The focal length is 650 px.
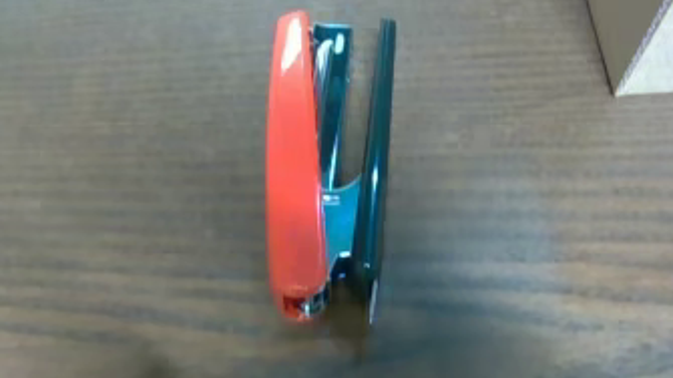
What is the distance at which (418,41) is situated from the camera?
236 mm

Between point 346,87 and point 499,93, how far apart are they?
49 millimetres

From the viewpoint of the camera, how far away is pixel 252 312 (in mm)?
184

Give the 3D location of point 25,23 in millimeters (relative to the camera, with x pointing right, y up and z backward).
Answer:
(-123, 66, -247)

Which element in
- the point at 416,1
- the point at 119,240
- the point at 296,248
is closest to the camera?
the point at 296,248

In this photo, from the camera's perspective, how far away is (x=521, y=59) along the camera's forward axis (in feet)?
0.755

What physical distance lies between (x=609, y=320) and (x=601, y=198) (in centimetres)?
3.8

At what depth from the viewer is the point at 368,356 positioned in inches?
6.99

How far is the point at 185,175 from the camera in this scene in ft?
0.684

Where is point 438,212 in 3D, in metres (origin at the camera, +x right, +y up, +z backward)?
(0.029, -0.007, -0.200)

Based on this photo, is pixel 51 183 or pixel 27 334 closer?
pixel 27 334

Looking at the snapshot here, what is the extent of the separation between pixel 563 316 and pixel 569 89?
0.255 feet

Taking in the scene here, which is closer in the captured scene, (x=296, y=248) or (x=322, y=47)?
(x=296, y=248)

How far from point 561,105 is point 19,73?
0.623ft

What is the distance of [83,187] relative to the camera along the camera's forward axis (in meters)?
0.207

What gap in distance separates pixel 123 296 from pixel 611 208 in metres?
0.144

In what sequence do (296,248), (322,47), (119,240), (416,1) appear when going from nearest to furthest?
(296,248) < (119,240) < (322,47) < (416,1)

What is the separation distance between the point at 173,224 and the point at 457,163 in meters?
0.089

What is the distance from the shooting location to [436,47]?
0.234m

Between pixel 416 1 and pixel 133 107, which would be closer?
pixel 133 107

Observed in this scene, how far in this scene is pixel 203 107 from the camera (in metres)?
0.223

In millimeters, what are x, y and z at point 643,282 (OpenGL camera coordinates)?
(82, -26, -189)

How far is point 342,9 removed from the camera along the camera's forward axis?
0.803 feet
